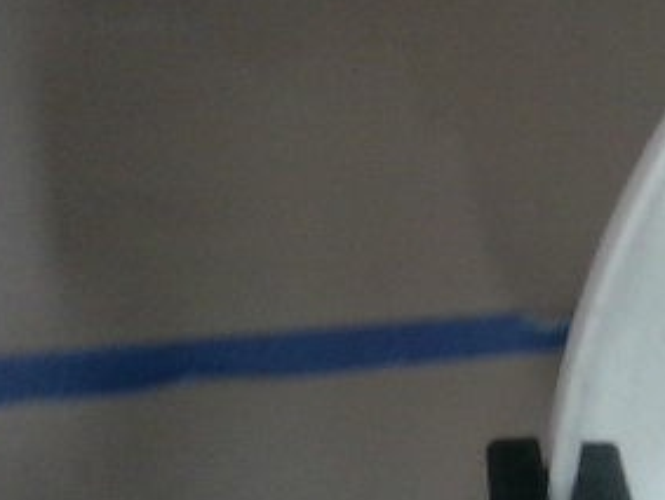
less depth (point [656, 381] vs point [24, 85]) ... point [656, 381]
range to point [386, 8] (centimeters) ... 21.7
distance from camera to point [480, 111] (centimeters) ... 22.7
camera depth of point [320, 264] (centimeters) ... 22.7
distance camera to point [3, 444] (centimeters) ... 22.2
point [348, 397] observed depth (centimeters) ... 23.6
